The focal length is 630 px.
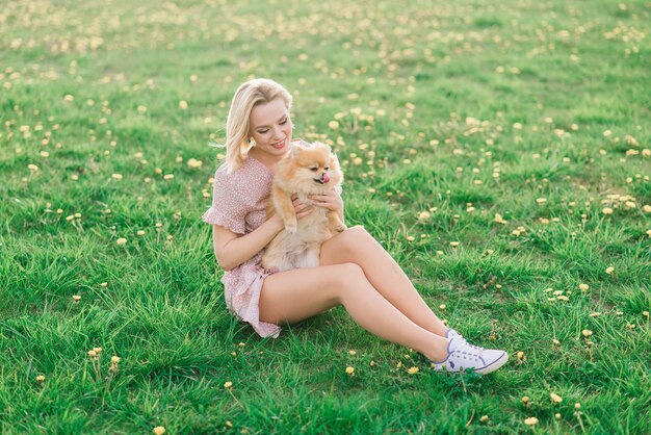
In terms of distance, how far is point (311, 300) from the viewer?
3062 millimetres

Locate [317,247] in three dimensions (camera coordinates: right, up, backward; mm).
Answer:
(-41, -155, -3285)

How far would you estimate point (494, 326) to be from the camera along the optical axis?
335cm

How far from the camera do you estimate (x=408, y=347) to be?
294 centimetres

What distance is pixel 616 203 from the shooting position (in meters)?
4.43

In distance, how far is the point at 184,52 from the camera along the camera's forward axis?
8.61m

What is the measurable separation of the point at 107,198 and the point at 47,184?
0.53 m

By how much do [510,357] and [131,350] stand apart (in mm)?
1826

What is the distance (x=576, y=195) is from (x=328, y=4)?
7.70 meters

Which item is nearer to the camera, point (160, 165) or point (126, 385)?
point (126, 385)

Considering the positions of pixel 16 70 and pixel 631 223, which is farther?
pixel 16 70

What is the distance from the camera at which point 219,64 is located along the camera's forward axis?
8.19m

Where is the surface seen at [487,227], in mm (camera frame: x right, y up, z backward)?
(1119, -68, -4336)

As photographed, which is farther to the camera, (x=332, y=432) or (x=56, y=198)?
(x=56, y=198)

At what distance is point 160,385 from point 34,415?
1.69 feet

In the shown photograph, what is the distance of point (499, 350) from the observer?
297cm

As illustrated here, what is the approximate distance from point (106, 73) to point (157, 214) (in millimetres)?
4125

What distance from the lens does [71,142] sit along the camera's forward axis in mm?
5473

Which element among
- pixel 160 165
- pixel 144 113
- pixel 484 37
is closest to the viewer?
pixel 160 165

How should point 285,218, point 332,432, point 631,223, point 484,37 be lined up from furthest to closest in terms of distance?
point 484,37, point 631,223, point 285,218, point 332,432

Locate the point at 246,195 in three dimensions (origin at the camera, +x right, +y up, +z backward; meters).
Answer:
(-0.41, 0.12, -3.23)

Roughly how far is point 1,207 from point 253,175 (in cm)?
212

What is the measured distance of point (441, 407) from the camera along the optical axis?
8.92 feet
